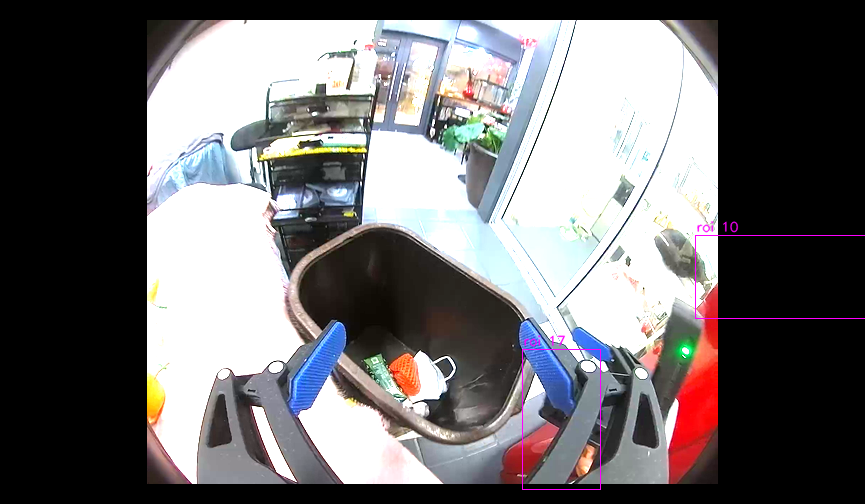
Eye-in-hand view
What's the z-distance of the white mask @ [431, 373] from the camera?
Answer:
approximately 15.8 inches
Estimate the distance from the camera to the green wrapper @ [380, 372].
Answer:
approximately 16.0 inches
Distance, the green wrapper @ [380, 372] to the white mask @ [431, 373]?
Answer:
approximately 4.1 inches
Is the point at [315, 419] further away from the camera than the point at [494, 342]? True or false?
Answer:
false
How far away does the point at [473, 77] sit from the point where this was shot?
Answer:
approximately 118.4 inches
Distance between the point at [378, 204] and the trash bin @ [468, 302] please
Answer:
approximately 63.9 inches
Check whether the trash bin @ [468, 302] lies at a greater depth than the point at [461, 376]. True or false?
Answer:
false
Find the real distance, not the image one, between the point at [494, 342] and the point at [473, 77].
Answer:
approximately 176.8 inches
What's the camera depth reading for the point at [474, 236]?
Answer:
approximately 60.0 inches
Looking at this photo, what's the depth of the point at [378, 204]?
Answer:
approximately 69.9 inches
